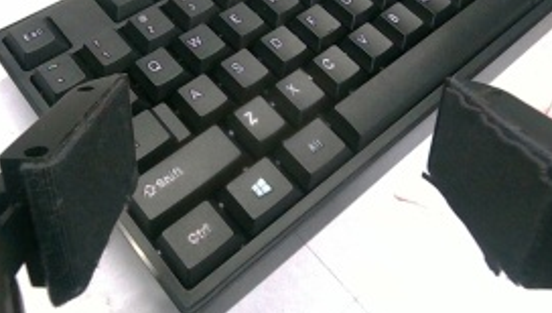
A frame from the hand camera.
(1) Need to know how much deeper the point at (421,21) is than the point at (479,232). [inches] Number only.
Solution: 3.4
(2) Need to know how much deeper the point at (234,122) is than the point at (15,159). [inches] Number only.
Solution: 3.1
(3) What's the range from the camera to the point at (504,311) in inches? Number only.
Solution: 5.7
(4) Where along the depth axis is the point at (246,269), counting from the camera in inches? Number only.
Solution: 5.6
